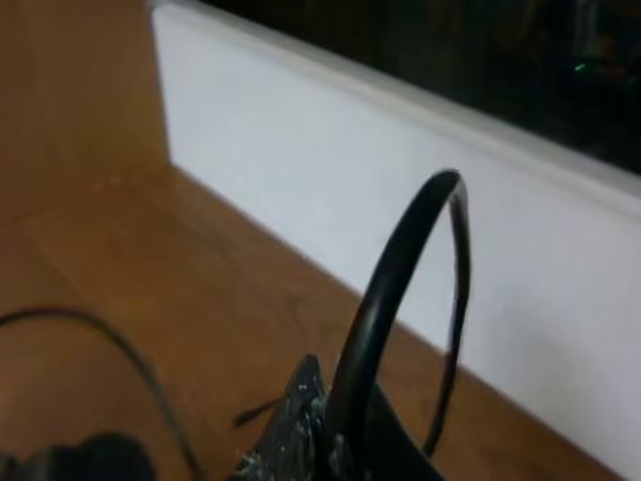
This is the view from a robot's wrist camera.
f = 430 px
Going straight from the white wall at (354, 174) to pixel (537, 385) covers 41.5 cm.
Seen from the camera, the white wall at (354, 174) lies at a depth of 69.1 cm.
Pixel (339, 429) sits 6.4 cm from the camera.
Out of pixel (537, 385) and pixel (18, 20), closest to the camera is pixel (537, 385).
Between pixel (421, 181) and pixel (362, 169), the distance is 10.4 cm.
Pixel (484, 174) and pixel (574, 311) are 20.6 cm apart.
From the lens, pixel (574, 311) is about 53.7 cm away.
